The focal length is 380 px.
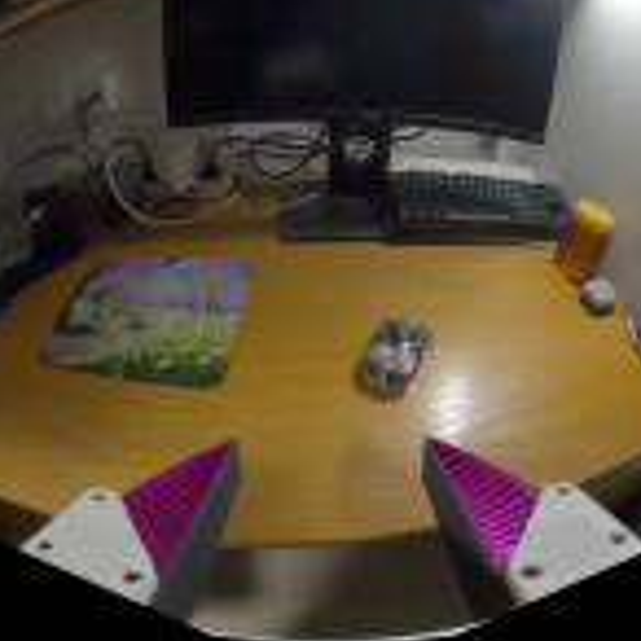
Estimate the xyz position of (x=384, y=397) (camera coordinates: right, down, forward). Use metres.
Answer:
(0.064, 0.078, 0.381)

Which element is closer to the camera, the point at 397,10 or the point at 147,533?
the point at 147,533

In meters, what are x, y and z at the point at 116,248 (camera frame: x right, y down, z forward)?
(-0.333, -0.114, 0.555)

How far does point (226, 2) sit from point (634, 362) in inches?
28.60

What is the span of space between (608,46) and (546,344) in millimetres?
515

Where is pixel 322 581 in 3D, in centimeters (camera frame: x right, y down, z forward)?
(-0.1, 72.1, 87.6)

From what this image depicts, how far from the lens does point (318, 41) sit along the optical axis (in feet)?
1.260

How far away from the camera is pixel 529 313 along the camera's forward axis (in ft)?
1.541

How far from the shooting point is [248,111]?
44.2 centimetres

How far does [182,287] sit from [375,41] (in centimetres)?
41.0

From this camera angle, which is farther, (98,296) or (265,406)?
(98,296)

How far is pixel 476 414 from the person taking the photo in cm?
36.4

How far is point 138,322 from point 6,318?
0.828 ft

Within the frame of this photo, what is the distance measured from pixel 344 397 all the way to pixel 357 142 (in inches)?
16.73

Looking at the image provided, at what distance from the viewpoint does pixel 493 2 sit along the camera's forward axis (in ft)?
1.099

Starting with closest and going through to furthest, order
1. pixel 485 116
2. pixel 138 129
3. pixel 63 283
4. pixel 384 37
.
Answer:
pixel 384 37
pixel 485 116
pixel 63 283
pixel 138 129

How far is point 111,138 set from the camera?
66.4 centimetres

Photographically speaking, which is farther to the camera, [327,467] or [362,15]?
[362,15]

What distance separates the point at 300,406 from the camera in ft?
1.223

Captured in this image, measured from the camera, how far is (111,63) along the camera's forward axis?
1.781 ft

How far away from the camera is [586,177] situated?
52.5 centimetres

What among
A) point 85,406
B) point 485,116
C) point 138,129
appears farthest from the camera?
point 138,129

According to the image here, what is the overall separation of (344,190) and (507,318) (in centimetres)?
34.8
